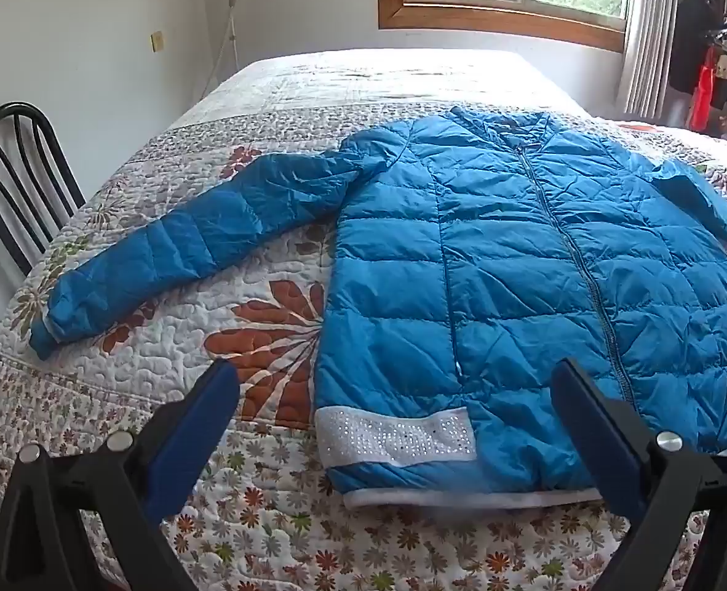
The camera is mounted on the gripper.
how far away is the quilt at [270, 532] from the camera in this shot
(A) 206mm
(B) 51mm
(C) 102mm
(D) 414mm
(A)
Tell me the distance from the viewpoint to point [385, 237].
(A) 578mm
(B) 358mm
(B)
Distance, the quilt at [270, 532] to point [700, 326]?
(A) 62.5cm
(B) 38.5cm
(B)
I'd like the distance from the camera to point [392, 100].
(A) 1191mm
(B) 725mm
(B)
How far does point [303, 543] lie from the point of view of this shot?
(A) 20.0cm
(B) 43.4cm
(A)
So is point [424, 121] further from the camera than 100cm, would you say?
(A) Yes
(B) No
(B)
